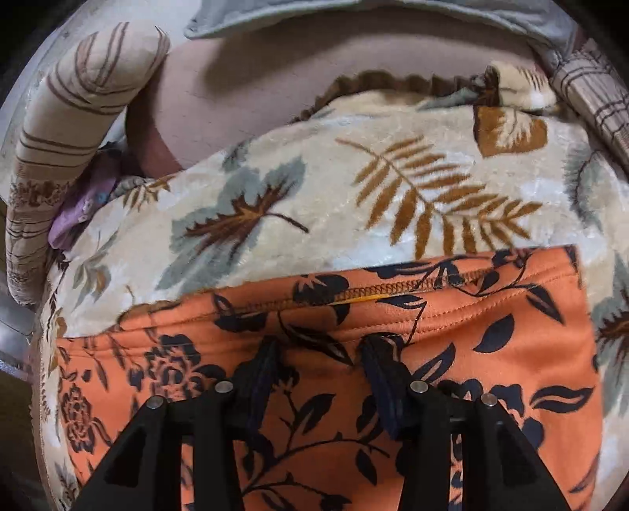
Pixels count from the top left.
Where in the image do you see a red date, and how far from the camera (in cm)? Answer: Red date not found.
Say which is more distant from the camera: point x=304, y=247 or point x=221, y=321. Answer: Point x=304, y=247.
